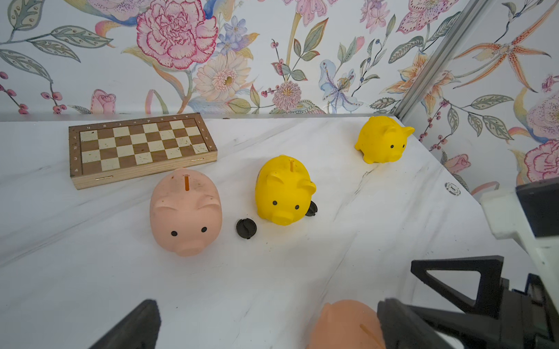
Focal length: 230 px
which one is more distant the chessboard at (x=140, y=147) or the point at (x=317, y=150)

the point at (x=317, y=150)

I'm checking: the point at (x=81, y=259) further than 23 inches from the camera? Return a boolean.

false

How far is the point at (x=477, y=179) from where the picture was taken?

~27.3 inches

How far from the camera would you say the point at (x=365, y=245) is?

~17.6 inches

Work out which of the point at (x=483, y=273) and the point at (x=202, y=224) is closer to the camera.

the point at (x=483, y=273)

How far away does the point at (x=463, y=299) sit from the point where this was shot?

~9.1 inches

